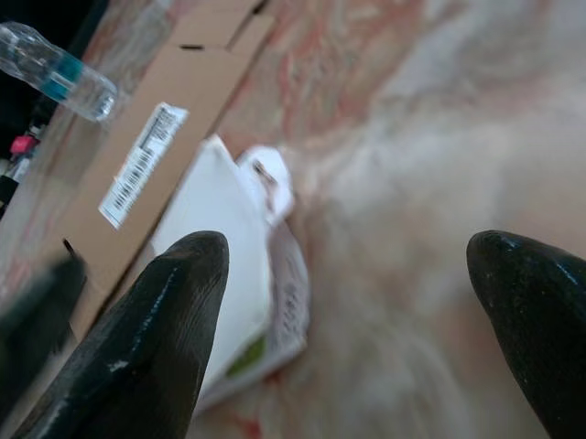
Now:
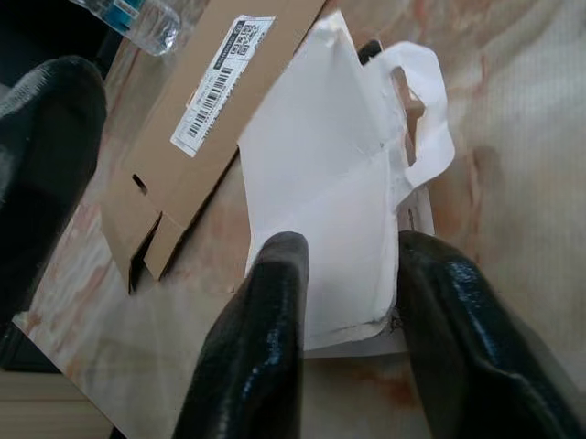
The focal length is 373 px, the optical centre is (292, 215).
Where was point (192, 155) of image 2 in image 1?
[116, 226]
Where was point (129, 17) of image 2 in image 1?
[65, 89]
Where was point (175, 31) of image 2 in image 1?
[111, 100]
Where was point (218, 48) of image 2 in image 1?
[142, 128]
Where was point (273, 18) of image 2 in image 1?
[186, 112]
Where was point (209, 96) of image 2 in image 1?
[133, 172]
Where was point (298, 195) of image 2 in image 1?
hidden
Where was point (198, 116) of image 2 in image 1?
[123, 190]
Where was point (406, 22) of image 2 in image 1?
[278, 133]
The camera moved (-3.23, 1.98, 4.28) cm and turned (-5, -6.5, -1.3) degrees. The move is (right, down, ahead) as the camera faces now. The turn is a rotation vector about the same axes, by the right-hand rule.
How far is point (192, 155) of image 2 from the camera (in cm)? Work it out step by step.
In image 1: (116, 226)
Lens distortion: small
Without the rotation = (116, 226) rotated by (5, 6.5, 1.3) degrees = (165, 190)
Parallax in y = 190 - 155 = 35 px
Pixels from centre = 190 - 215 = -25 px
Depth = (focal length × move down - pixels from centre × move ahead) / parallax = (373 × 1.98 - (-25) × 4.28) / 35 = (738.54 - (-107)) / 35 = 845.54 / 35 = 24.2 cm
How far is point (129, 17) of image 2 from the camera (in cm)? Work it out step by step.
In image 1: (65, 89)
Lens distortion: small
Without the rotation = (65, 89) rotated by (5, 6.5, 1.3) degrees = (116, 56)
Parallax in y = 56 - 17 = 39 px
Pixels from centre = 56 - 215 = -159 px
Depth = (focal length × move down - pixels from centre × move ahead) / parallax = (373 × 1.98 - (-159) × 4.28) / 39 = (738.54 - (-680.52)) / 39 = 1419.06 / 39 = 36.4 cm
